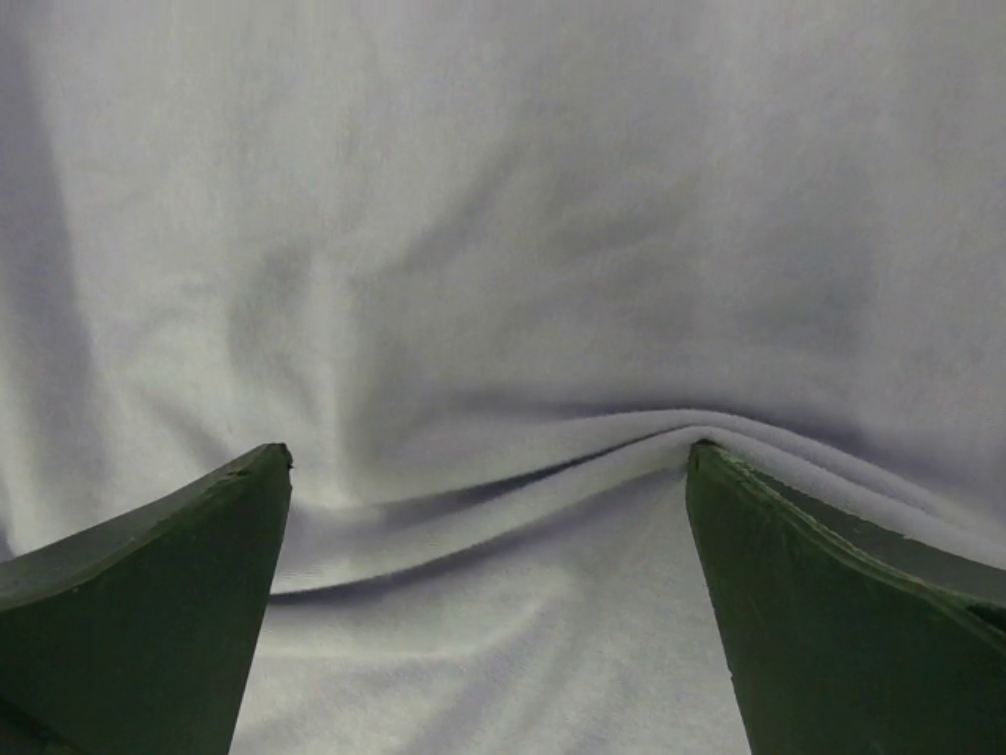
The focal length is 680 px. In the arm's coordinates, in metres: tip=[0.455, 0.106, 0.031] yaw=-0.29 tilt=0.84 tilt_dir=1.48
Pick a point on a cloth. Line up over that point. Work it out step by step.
Cloth: at (489, 521)
Spot straight below the gripper: (502, 445)
Error right in the picture ≈ -0.003 m
Error up in the picture ≈ -0.020 m
Picture right, in the arm's axes = (cos(yaw), sin(yaw)) = (cos(-0.29), sin(-0.29)) = (0.958, -0.286)
Picture up, in the arm's axes = (-sin(yaw), cos(yaw)) = (0.286, 0.958)
Move = error right × picture right + error up × picture up = -0.003 × (0.958, -0.286) + (-0.020) × (0.286, 0.958) = (-0.009, -0.018) m
Goal = tip + move = (0.455, 0.106) + (-0.009, -0.018) = (0.446, 0.088) m
Length of the move = √((-0.009)² + (-0.018)²) = 0.02012 m
Lined up already (within 0.02 m)? 0.02012 ≥ 0.02, so no
